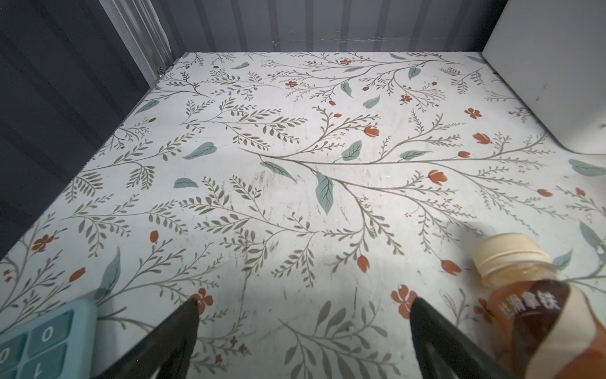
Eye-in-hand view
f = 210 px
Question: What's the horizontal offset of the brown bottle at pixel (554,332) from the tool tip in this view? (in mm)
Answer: right: 110 mm

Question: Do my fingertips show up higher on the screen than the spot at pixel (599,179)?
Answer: no

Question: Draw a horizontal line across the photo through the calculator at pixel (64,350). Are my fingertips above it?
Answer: yes

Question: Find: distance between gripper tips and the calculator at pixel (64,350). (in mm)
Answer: 125 mm

